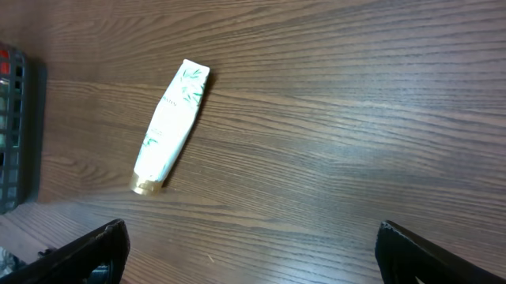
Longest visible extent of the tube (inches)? 8.3 inches.
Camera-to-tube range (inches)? 14.8 inches.
